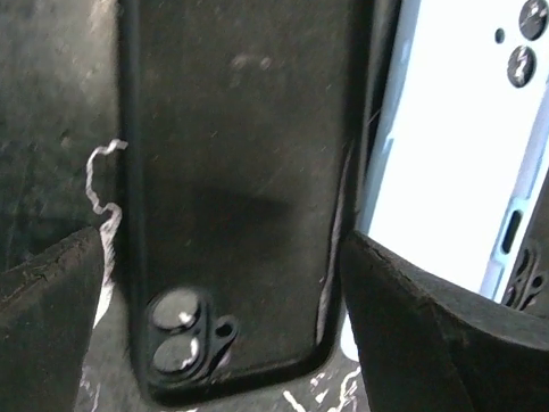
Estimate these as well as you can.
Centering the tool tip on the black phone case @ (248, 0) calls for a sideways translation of 0.8 cm right.
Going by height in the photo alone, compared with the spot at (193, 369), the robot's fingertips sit higher.
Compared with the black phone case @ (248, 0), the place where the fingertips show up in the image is lower.
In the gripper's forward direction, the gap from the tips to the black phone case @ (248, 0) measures 5.1 cm.
